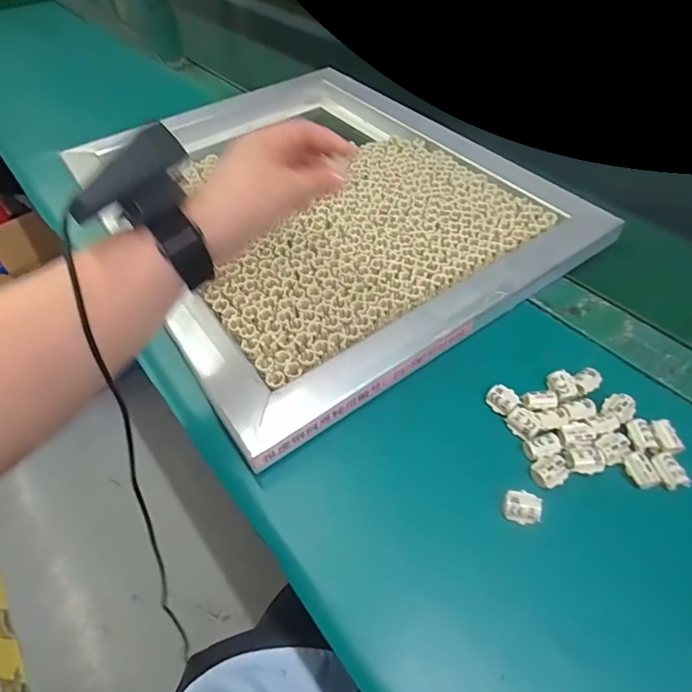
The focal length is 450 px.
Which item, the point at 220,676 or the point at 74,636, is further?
the point at 74,636

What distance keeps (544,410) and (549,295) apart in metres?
0.133

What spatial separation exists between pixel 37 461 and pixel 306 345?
1.226 metres

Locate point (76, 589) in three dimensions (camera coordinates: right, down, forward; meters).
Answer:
(-0.618, 0.558, 1.040)

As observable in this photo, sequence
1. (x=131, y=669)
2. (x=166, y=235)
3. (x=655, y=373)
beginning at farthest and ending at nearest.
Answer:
(x=131, y=669) > (x=655, y=373) > (x=166, y=235)

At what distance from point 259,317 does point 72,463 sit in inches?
44.71

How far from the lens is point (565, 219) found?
1.476 ft

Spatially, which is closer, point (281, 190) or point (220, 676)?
point (281, 190)

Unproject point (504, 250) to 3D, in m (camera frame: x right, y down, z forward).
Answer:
(0.151, -0.091, 0.432)

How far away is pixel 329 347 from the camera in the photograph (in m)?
0.368

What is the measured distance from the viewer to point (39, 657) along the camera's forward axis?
3.151 ft

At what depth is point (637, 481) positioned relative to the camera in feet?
0.989

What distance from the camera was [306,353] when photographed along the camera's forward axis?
364 mm

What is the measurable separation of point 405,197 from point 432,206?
32 mm

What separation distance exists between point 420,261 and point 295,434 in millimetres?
205

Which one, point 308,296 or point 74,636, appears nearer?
point 308,296

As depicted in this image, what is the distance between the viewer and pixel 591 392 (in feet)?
1.136

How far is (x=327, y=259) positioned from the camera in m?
0.433

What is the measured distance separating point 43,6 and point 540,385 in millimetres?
1336

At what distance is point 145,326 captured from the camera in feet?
0.969

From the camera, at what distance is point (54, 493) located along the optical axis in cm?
120.2

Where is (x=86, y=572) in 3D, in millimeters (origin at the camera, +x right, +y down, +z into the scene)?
(-609, 531, 1064)

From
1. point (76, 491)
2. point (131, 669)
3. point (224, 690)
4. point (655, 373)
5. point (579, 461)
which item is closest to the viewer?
point (579, 461)
